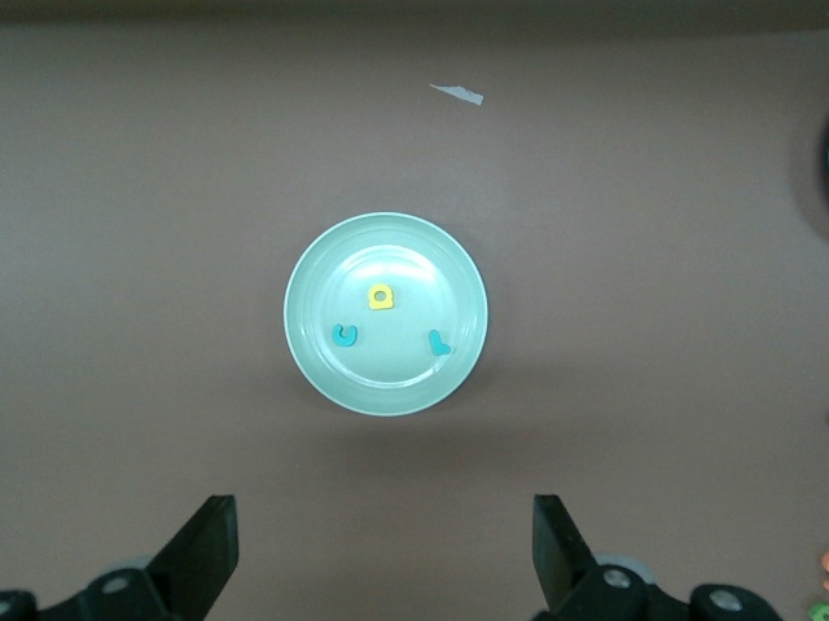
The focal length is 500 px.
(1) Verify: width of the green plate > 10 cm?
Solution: yes
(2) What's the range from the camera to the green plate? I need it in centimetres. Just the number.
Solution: 50.4
